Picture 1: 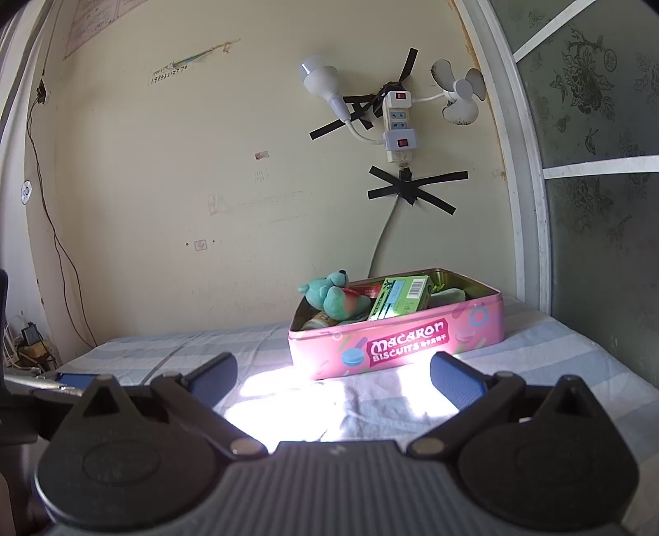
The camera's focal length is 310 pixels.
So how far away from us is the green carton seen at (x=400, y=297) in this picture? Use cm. Around 44.1 centimetres
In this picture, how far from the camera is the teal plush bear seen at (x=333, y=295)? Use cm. Around 45.8 centimetres
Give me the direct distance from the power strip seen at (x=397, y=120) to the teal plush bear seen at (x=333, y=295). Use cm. Around 39.3 centimetres
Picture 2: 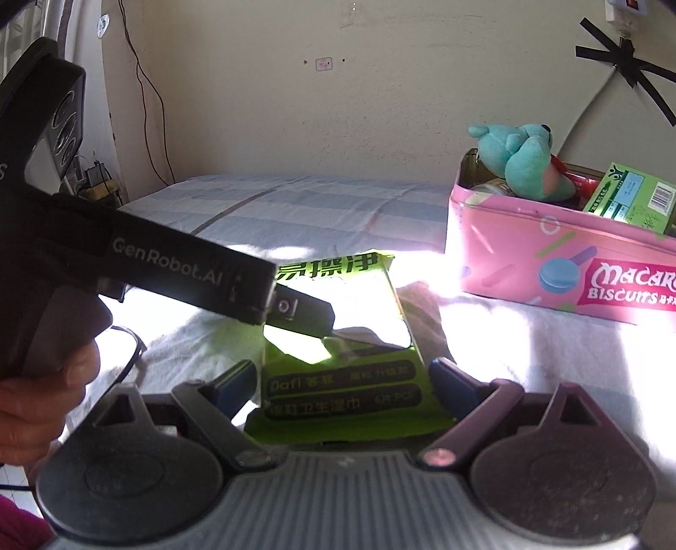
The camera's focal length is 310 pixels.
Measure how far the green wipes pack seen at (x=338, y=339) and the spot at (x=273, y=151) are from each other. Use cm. Around 56.5 centimetres
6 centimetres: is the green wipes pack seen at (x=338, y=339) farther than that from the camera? Yes
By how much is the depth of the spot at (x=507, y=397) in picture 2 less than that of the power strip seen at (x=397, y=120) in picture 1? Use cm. 48.5 centimetres
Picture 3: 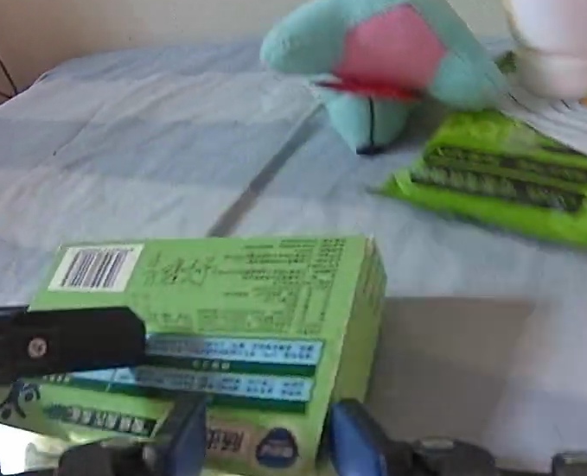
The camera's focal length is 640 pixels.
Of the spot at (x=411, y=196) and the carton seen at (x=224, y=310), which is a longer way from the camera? The spot at (x=411, y=196)
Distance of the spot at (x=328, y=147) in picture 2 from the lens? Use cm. Around 52.8 centimetres
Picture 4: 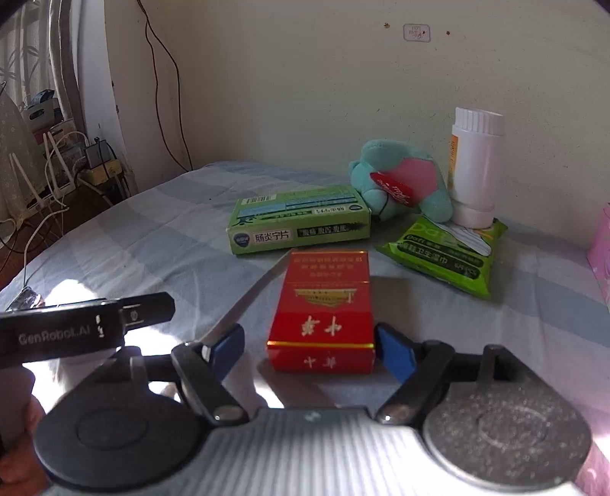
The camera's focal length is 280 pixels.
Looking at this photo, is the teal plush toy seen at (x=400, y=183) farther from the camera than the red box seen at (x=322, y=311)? Yes
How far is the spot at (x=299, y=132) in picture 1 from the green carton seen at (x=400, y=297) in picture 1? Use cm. Around 43.6 centimetres
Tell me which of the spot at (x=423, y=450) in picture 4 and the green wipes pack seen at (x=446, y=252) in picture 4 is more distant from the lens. The green wipes pack seen at (x=446, y=252) in picture 4
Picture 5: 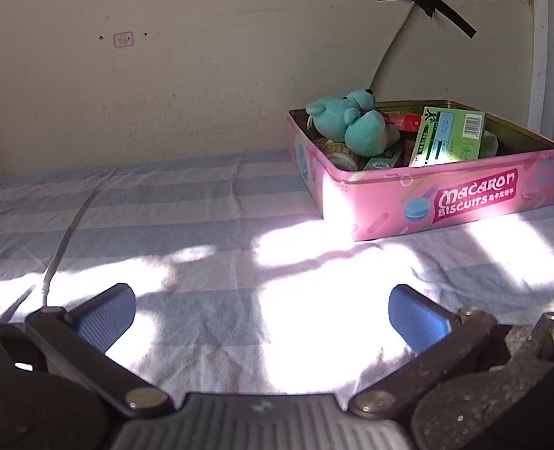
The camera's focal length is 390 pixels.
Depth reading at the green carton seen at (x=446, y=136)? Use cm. Around 40.6 centimetres
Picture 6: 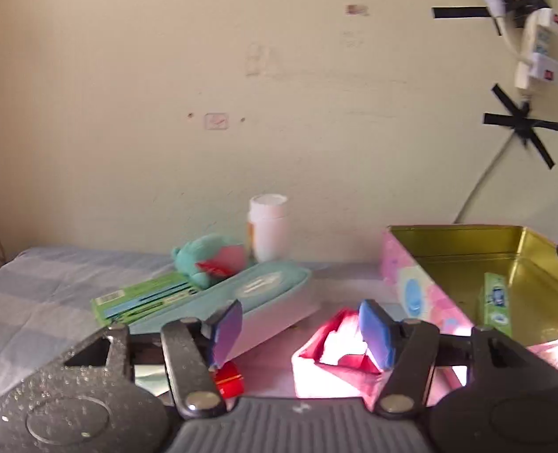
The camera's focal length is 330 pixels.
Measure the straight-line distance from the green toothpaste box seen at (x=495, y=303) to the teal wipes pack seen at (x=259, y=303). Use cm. Around 26.4 centimetres
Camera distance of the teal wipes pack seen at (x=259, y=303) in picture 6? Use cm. Around 29.4 centimetres
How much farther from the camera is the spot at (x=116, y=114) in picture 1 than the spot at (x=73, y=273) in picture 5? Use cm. 26.6 centimetres
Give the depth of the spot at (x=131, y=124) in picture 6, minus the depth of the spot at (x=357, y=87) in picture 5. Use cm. -15.8 centimetres
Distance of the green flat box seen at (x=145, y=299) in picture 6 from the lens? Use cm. Around 34.1 centimetres
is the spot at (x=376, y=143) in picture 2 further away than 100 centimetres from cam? No
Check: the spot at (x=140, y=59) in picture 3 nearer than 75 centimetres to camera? Yes
